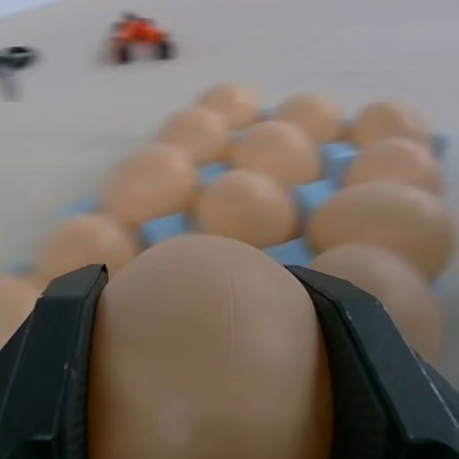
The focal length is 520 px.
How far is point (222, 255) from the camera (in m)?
0.085
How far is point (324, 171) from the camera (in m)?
0.243
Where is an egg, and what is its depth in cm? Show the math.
Position in the image: (429, 241)
Opposite edges: (320, 209), (456, 241)
Size in the image = √((456 - 320)² + (241 - 209)²) = 140 px
Actual size ≈ 4.7 cm
Distance = focal length · actual size / size in the image = 520 · 4.7 / 140 = 17.5 cm
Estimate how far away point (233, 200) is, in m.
0.205
